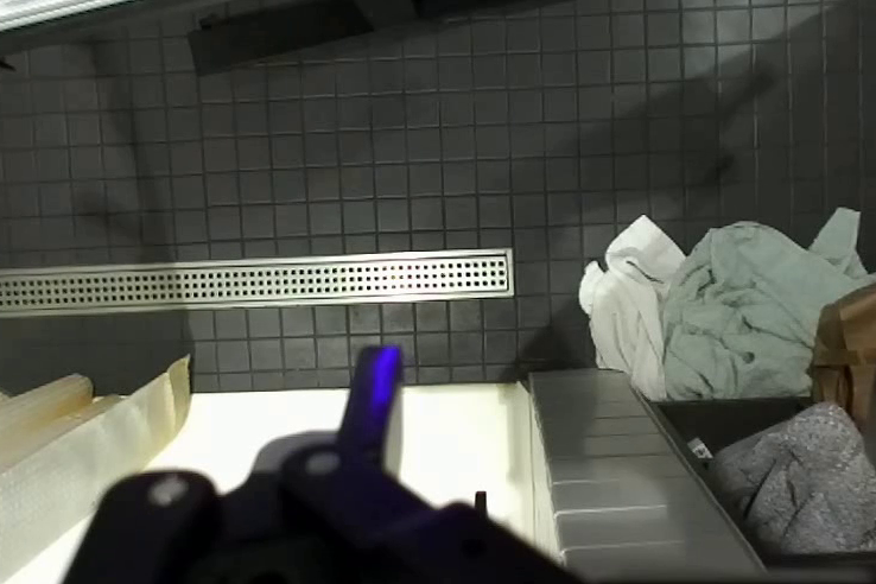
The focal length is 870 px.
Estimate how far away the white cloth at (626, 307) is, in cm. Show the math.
Physical size ≈ 23.3 cm
Edges: (618, 369), (639, 217)
Size in pixels = √((639 − 618)² + (369 − 217)²) = 153 px
Depth = focal length × physical size / size in pixels = 870 × 23.3 / 153 = 132.5 cm
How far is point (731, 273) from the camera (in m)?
1.28
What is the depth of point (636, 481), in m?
0.82
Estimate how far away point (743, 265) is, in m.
1.29
